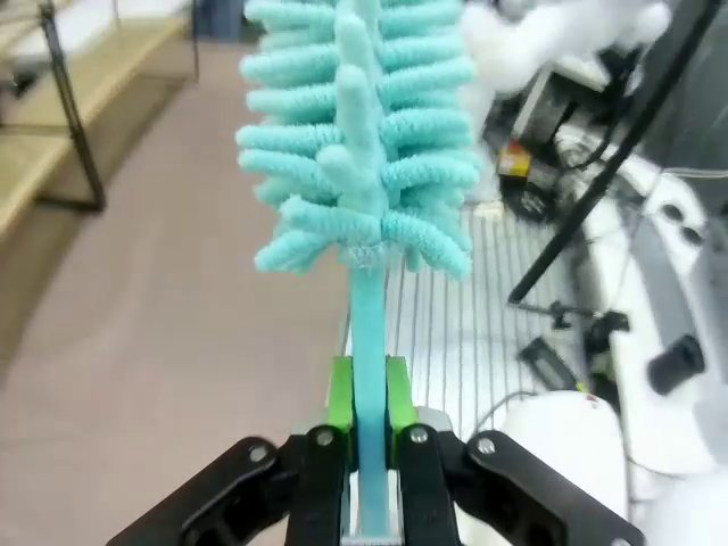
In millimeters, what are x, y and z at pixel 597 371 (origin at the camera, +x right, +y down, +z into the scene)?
(450, 178, 697)

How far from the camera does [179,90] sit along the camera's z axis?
2.576 ft

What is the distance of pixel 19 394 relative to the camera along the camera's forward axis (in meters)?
0.391

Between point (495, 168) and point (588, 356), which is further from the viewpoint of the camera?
point (495, 168)

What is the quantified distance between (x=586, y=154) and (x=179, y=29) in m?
1.055

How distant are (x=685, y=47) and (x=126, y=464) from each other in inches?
30.59

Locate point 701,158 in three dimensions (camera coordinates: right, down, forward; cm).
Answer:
(231.5, -83.0, 207.1)

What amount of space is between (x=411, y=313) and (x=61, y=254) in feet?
2.012

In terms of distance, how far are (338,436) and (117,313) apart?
1.657ft

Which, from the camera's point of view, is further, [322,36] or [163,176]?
[163,176]

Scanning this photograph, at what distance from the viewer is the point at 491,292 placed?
0.821 m

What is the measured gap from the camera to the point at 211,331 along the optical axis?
1.663 ft

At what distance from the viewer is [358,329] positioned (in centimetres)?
12.0

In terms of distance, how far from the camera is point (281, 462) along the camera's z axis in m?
0.098

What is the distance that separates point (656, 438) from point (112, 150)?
1128mm

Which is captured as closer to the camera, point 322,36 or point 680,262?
point 322,36

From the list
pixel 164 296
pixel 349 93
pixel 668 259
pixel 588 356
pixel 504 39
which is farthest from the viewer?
pixel 668 259

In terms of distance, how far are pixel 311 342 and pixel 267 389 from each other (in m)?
0.085

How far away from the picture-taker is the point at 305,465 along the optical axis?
3.76 inches

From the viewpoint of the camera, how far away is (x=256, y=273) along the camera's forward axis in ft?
1.868

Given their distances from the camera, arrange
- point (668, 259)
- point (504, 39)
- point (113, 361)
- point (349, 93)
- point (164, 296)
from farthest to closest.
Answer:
point (668, 259)
point (504, 39)
point (164, 296)
point (113, 361)
point (349, 93)

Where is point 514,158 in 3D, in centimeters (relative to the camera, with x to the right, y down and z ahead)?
(38.0, -30.6, 97.1)

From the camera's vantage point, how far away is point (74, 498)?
1.129 feet
